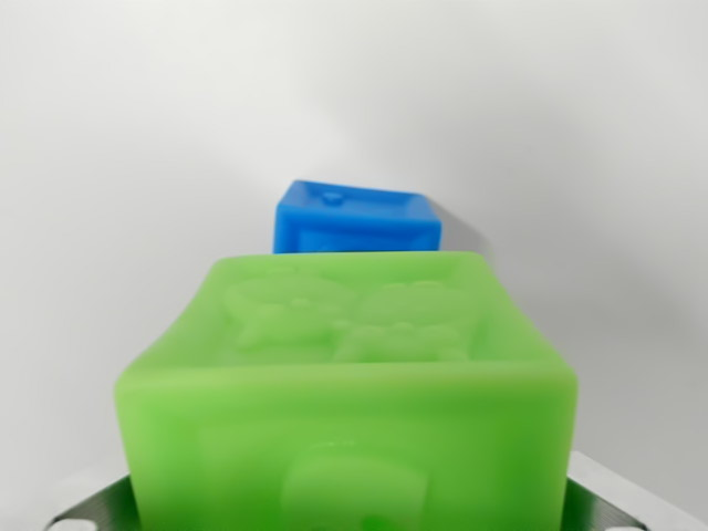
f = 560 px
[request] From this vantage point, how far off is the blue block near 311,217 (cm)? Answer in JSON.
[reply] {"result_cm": 17.9}
